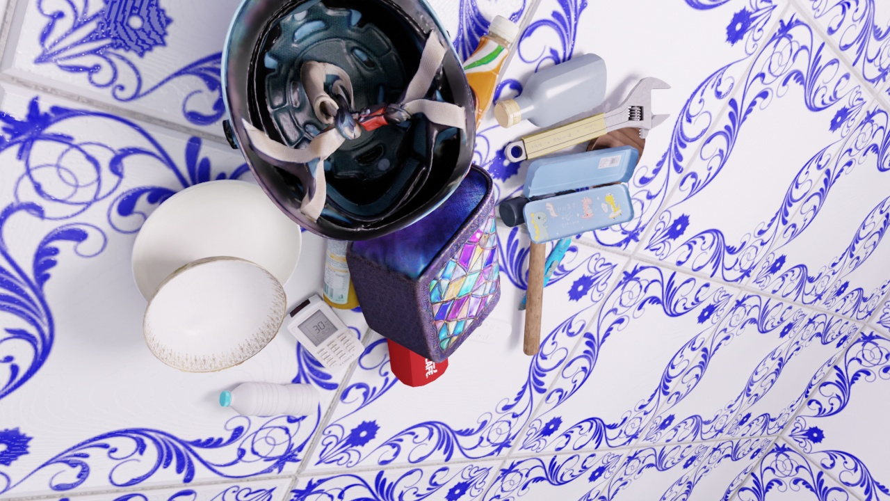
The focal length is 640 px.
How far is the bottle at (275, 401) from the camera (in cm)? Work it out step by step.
Edges: (218, 397), (319, 401)
True span ~ 13.6 cm
Apparent span = sqrt((319 - 218)**2 + (401 - 397)**2) = 101 px
Depth = focal length * true span / apparent span = 640 * 13.6 / 101 = 86.2 cm
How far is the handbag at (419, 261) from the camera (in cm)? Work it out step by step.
Edges: (353, 285), (495, 196)
True span ~ 21.4 cm
Apparent span = sqrt((495 - 353)**2 + (285 - 196)**2) = 168 px
Depth = focal length * true span / apparent span = 640 * 21.4 / 168 = 81.5 cm
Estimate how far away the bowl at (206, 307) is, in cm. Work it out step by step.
Edges: (144, 315), (285, 315)
True span ~ 15.1 cm
Apparent span = 285 - 144 = 141 px
Depth = focal length * true span / apparent span = 640 * 15.1 / 141 = 68.5 cm
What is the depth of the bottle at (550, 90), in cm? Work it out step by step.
Edges: (494, 116), (606, 74)
True span ~ 15.9 cm
Apparent span = sqrt((606 - 494)**2 + (116 - 74)**2) = 120 px
Depth = focal length * true span / apparent span = 640 * 15.9 / 120 = 84.8 cm
